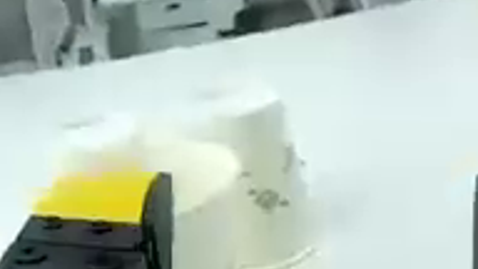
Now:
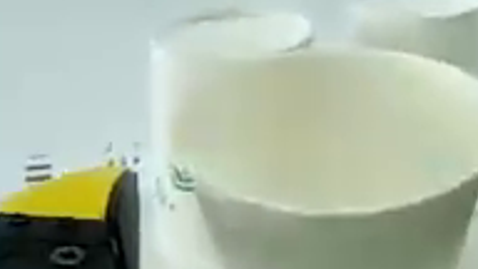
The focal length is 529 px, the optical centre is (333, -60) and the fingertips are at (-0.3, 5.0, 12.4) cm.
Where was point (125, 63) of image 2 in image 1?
[48, 169]
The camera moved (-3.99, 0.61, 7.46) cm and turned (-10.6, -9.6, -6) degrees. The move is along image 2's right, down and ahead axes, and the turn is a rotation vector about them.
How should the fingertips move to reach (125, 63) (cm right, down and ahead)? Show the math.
Same point in image 1: (48, 169)
Lens distortion: too large to triangulate
Estimated depth ≈ 34.5 cm
Right of the camera ≈ -14.6 cm
Down from the camera ≈ 8.7 cm
Offset = (right, down, depth) − fingertips = (-14.6, 8.7, 34.5) − (-0.3, 5.0, 12.4) = (-14.3, 3.7, 22.1) cm
Between the fingers? no
